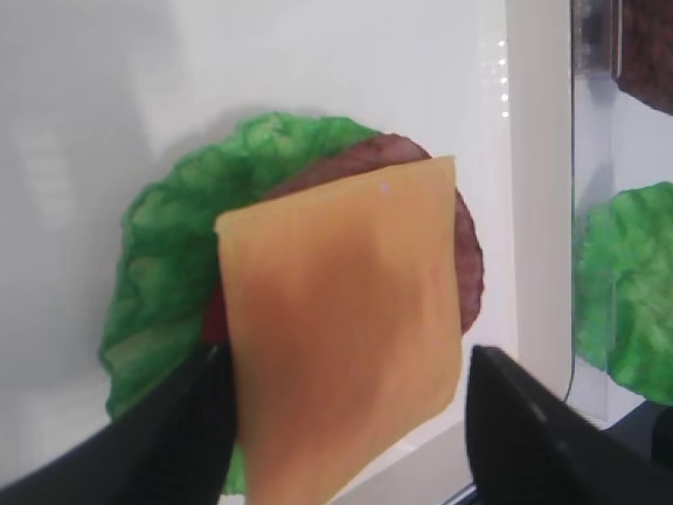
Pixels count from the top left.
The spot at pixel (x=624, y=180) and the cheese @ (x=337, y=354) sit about 0.238 metres from each other.
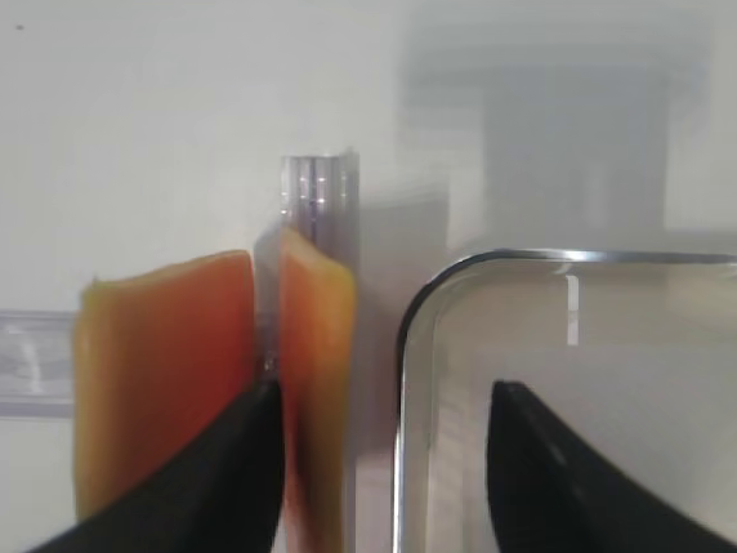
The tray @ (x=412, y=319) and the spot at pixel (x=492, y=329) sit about 0.025 metres from each other.
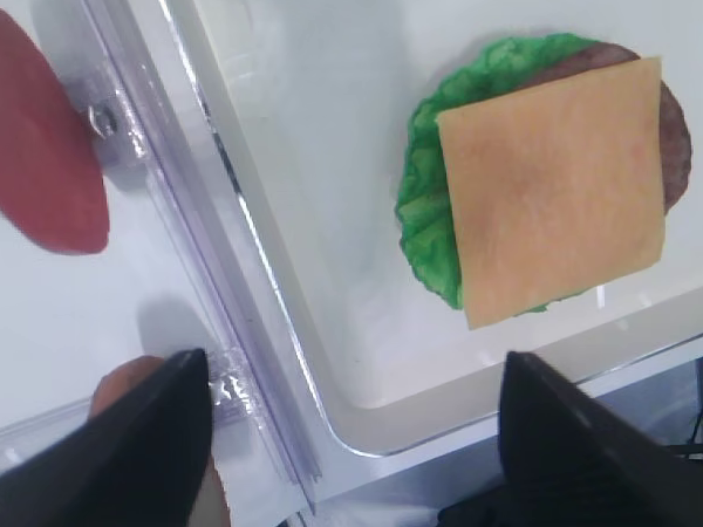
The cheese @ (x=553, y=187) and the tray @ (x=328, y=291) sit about 0.111 metres from each other.
